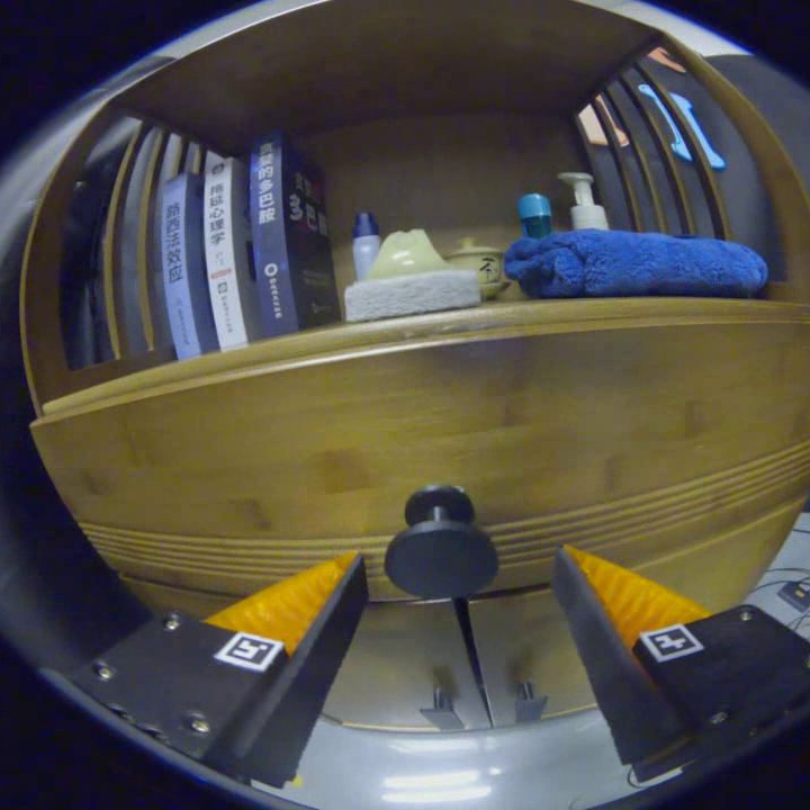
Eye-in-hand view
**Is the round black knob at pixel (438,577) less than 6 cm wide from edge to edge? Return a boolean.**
true

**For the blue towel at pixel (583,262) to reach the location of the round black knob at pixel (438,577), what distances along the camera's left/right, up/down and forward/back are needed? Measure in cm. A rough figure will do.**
8 left, 16 down, 7 back

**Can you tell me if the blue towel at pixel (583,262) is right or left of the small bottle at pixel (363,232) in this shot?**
right

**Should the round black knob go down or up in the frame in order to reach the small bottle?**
up

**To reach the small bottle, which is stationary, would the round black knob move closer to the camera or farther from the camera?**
farther

